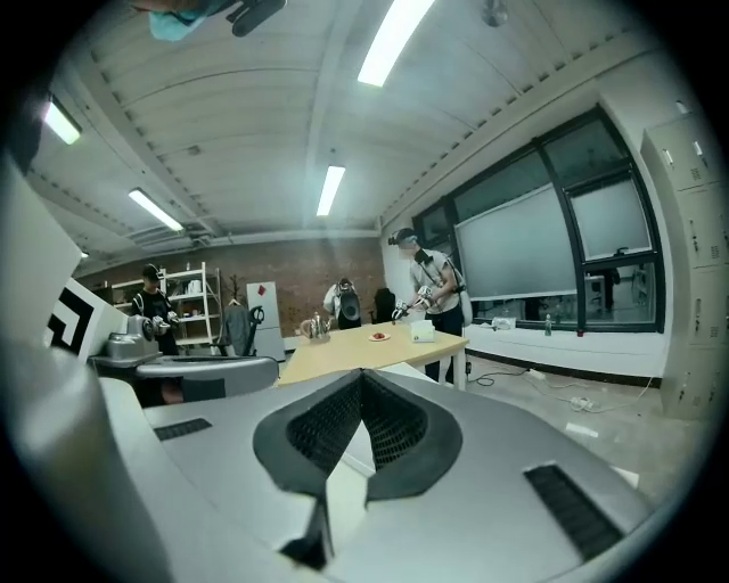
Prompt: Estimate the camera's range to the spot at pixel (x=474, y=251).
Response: Roughly 2.28m from the viewpoint.

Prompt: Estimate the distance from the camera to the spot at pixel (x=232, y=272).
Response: It's roughly 3.07m from the lens.

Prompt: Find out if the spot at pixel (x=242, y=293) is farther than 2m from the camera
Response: Yes.

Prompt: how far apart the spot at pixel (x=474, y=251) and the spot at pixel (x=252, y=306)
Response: It's about 3.73m.

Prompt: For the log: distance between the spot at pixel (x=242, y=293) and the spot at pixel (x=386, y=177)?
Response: About 3.51m apart.

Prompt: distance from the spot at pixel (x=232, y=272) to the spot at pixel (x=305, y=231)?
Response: 1.78m

